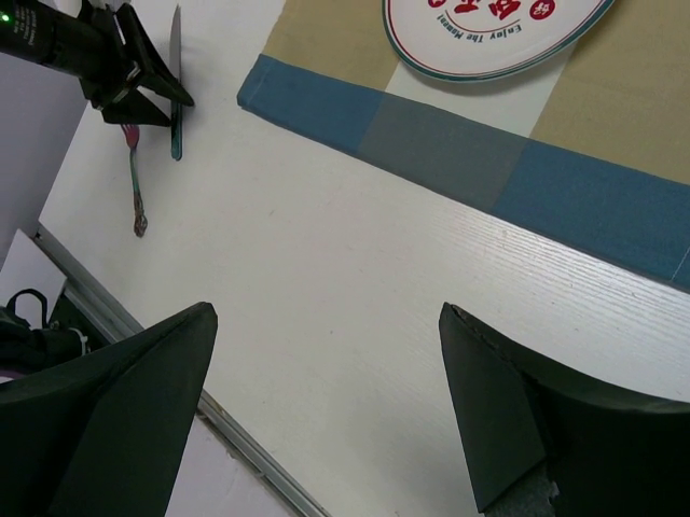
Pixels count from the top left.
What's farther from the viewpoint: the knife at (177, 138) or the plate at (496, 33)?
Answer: the knife
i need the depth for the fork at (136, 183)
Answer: 57.1cm
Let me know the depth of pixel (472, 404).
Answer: 11.3cm
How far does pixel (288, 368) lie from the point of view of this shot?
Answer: 40.6cm
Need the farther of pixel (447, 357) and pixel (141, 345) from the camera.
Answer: pixel (447, 357)
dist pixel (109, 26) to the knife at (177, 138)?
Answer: 13.6cm
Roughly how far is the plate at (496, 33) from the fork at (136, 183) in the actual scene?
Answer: 47.4cm
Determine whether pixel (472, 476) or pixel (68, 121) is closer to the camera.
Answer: pixel (472, 476)
